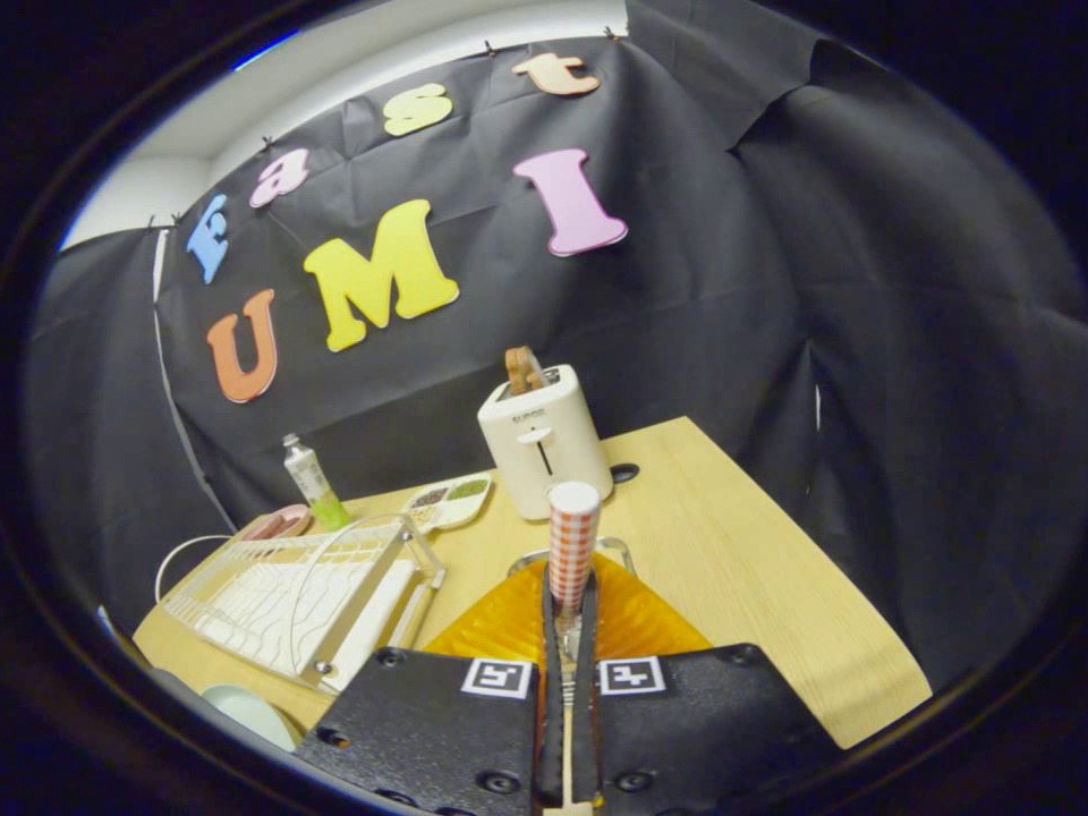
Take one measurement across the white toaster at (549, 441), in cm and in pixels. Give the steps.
Real size: about 12.1 cm
Edges: (495, 461), (594, 426)
Size in pixels = sqrt((594 - 495)^2 + (461 - 426)^2) = 105 px
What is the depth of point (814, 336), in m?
0.651
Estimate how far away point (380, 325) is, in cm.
68.7
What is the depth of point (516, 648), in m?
0.076
